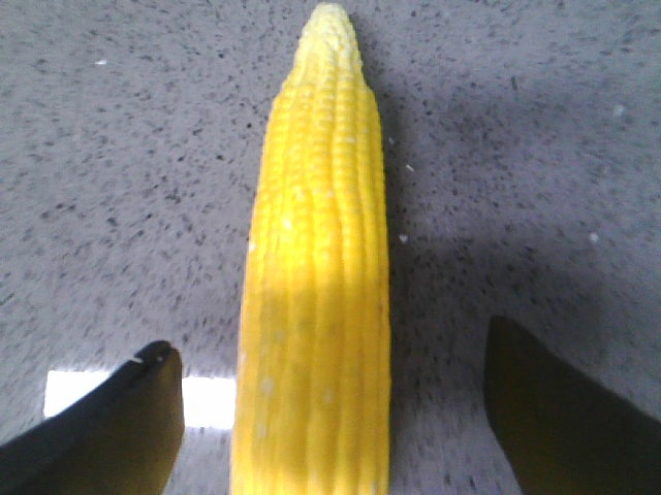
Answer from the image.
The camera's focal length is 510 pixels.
<question>Along the approach axis only, how far from the fingertips to the corn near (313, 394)?
a. 25 millimeters b. 12 millimeters c. 5 millimeters d. 54 millimeters</question>
<answer>a</answer>
<question>Report the horizontal and vertical correction that brings the gripper in line with the corn.
a. left 7 millimeters, then down 25 millimeters b. left 7 millimeters, then up 25 millimeters</question>
<answer>a</answer>
